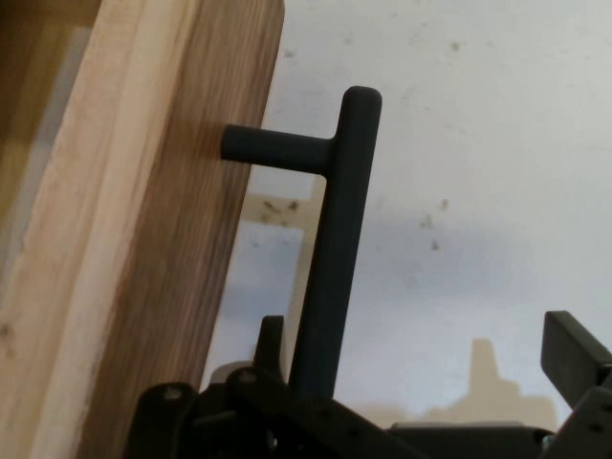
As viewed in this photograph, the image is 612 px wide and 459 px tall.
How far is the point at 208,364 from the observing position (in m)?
0.259

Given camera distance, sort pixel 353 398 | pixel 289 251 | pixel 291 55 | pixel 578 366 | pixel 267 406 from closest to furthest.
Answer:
pixel 267 406
pixel 578 366
pixel 353 398
pixel 289 251
pixel 291 55

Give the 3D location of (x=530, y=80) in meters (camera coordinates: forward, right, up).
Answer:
(0.285, 0.109, 0.073)

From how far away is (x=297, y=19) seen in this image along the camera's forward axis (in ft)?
1.015

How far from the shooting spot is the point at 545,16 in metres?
0.295

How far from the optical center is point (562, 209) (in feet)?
0.867

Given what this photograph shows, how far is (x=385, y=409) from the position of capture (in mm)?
246

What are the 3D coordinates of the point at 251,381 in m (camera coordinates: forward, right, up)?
(0.124, -0.012, -0.033)

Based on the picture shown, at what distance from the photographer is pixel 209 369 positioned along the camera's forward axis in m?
0.259

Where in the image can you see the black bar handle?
[335, 258]

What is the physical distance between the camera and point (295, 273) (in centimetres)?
26.8

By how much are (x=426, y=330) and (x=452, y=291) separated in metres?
0.021

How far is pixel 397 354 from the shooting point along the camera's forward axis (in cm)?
25.2

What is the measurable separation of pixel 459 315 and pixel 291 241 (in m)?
0.083

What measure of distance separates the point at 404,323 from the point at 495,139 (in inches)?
3.93

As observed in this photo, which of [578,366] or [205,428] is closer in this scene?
[205,428]

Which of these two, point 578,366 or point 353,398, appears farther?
point 353,398

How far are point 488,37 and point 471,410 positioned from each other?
0.182m
